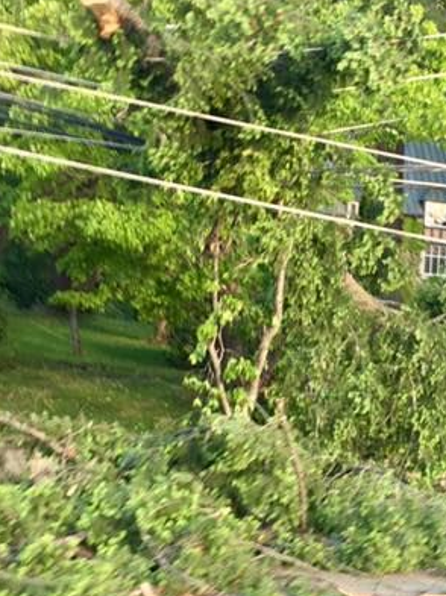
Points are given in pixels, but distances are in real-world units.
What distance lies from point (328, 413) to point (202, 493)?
8.40 feet

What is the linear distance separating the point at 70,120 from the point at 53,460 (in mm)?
4519

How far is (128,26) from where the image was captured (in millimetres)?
12525

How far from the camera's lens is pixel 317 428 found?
1359 centimetres

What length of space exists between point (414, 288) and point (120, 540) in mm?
6100

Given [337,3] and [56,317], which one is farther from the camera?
[56,317]

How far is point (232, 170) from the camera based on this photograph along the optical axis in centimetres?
1301

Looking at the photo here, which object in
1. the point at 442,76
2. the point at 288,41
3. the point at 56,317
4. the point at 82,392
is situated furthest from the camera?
the point at 56,317

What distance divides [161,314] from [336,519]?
8.45 m

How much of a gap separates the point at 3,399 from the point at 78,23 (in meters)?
9.73

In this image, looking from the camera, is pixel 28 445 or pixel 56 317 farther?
pixel 56 317

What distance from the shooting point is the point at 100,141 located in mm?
14737

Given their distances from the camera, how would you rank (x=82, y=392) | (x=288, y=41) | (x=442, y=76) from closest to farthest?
(x=288, y=41), (x=442, y=76), (x=82, y=392)

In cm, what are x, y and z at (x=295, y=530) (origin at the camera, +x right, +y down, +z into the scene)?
(62, 202, 1199)

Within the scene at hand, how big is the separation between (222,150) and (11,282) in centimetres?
2000

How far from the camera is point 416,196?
42.3 m

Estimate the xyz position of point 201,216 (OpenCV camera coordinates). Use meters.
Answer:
(-0.21, -0.79, 13.64)

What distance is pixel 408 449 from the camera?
1401 centimetres

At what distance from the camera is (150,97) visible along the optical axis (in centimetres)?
1302

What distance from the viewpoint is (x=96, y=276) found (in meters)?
21.7

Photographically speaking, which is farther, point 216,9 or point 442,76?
point 442,76

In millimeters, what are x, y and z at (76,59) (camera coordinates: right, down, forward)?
(-1484, -2430, 14550)

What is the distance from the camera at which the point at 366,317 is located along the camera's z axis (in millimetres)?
14544
